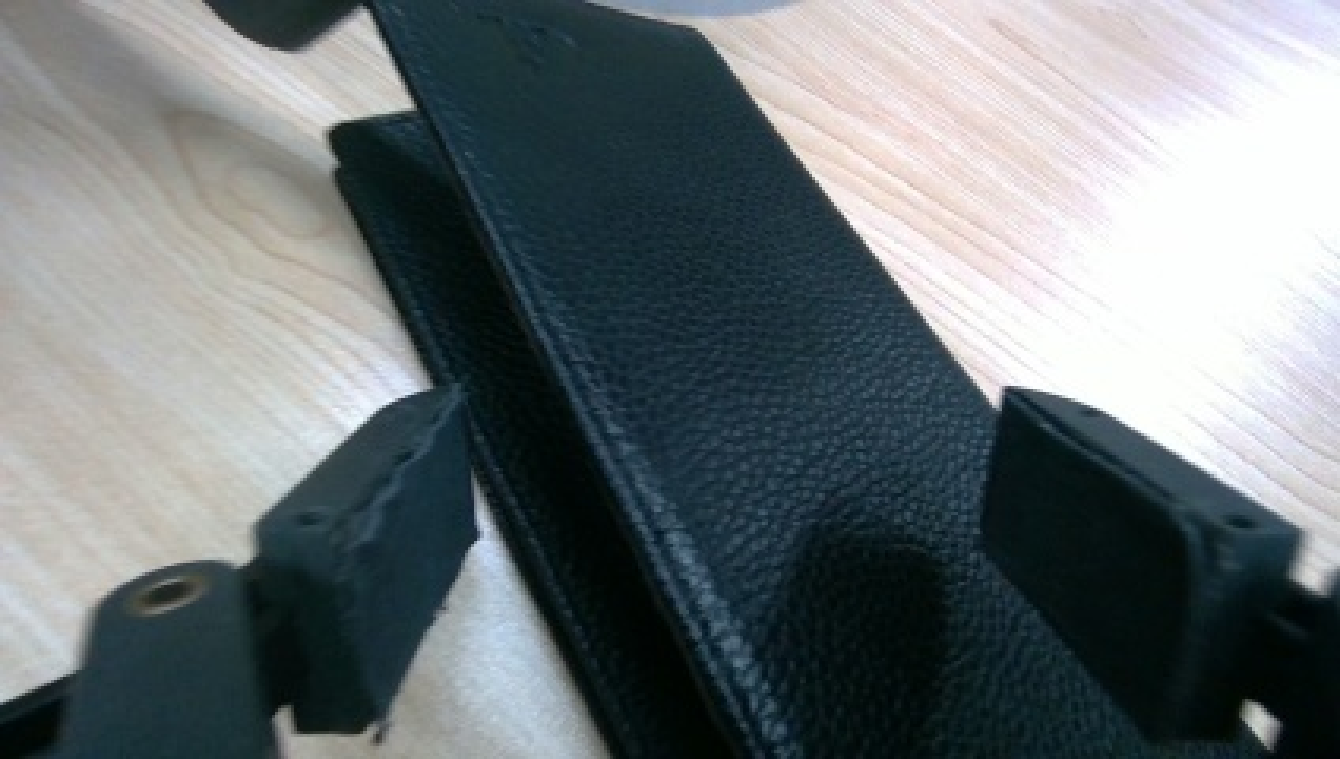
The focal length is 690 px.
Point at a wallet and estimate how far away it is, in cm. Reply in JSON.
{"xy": [731, 419], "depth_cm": 9.3}
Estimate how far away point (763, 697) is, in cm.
7.5
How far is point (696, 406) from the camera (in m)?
0.092
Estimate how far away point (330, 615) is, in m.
0.061
